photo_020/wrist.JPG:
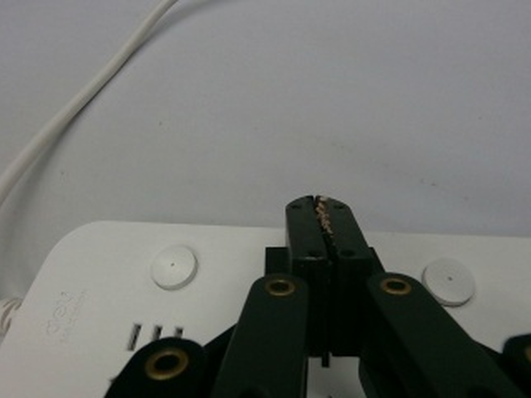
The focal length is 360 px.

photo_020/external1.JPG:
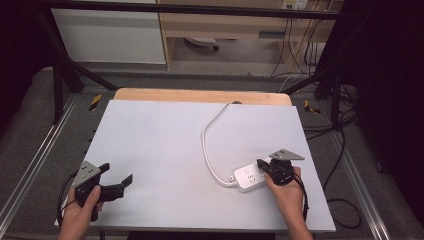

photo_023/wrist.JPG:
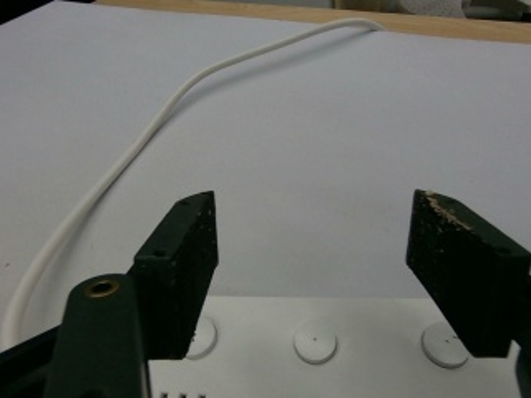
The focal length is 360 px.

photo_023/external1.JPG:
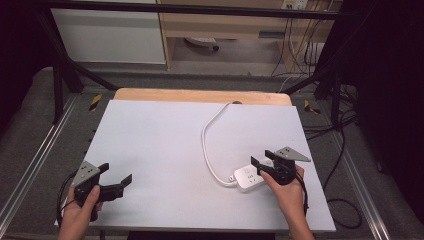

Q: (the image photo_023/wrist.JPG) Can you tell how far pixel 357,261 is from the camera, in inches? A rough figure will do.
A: ~7 in
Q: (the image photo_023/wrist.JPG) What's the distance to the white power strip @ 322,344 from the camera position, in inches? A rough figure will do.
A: ~5 in
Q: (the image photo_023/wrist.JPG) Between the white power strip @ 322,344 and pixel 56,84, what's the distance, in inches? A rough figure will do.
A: ~15 in
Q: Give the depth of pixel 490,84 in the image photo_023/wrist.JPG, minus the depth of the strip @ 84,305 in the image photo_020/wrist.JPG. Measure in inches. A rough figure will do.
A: 6 in
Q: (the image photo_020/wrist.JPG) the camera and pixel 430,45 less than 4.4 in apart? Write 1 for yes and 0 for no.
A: 0
